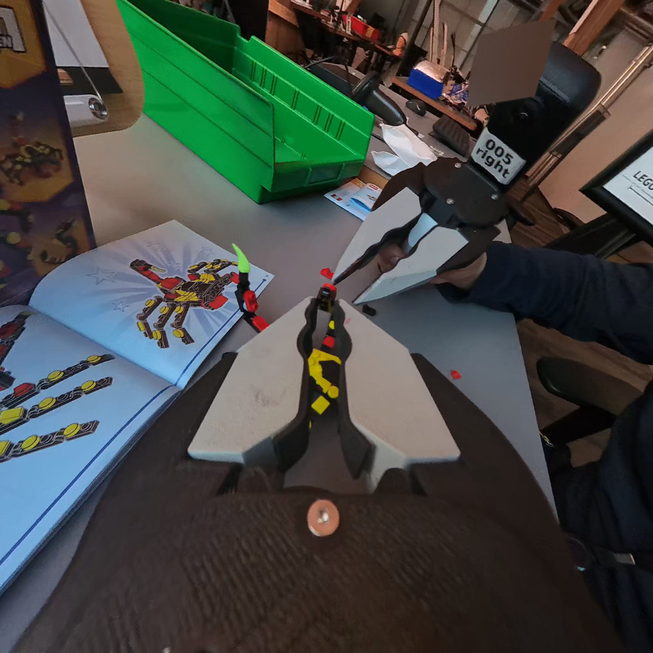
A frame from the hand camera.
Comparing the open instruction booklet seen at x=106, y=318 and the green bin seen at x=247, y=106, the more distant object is the green bin.
